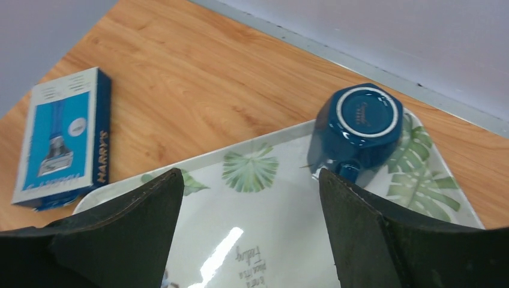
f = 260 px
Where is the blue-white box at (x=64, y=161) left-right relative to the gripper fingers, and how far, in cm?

24.7cm to the left

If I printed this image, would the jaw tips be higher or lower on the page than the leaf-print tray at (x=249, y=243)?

higher

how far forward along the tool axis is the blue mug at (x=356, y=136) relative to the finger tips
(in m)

0.050m

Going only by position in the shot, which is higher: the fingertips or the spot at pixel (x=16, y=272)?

the fingertips

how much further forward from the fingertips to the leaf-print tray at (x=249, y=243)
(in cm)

1.7cm

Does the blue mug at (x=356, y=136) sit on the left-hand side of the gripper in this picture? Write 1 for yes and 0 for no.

0

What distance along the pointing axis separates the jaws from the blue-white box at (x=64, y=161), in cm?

11.7cm

